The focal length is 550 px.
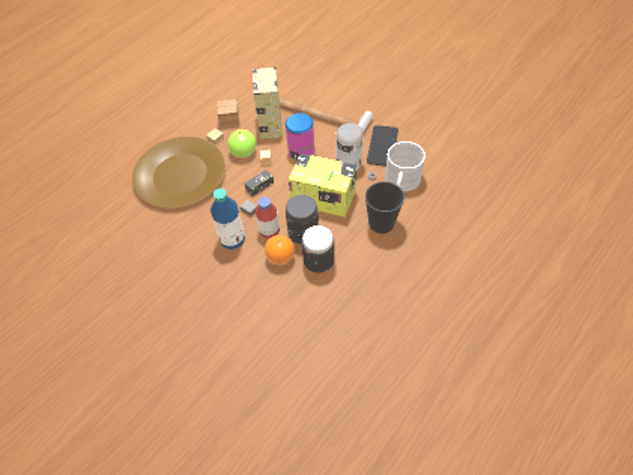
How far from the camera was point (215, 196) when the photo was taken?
1.21 m

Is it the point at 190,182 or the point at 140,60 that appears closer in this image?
the point at 190,182

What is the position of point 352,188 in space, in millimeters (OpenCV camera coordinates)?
(89, -123, 1378)

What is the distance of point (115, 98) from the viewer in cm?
167.4

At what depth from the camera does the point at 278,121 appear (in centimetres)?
149.9

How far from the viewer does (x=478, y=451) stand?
106.1 centimetres

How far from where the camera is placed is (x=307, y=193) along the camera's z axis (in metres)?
1.35

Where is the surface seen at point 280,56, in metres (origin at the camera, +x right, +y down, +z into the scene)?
(-0.117, -0.583, 1.755)

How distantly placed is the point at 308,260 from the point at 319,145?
0.41m

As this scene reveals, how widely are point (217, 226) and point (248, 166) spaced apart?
0.930 feet

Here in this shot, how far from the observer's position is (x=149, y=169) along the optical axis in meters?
1.49

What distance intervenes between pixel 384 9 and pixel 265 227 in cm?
99.2

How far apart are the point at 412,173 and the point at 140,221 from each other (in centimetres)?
70.3

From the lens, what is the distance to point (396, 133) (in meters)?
1.53

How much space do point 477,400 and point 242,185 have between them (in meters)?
0.77

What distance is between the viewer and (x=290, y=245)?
1275 millimetres

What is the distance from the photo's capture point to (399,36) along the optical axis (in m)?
1.78

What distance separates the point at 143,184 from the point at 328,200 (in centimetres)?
51.1

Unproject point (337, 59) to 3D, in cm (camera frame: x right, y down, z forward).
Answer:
(6.5, -56.1, 173.4)
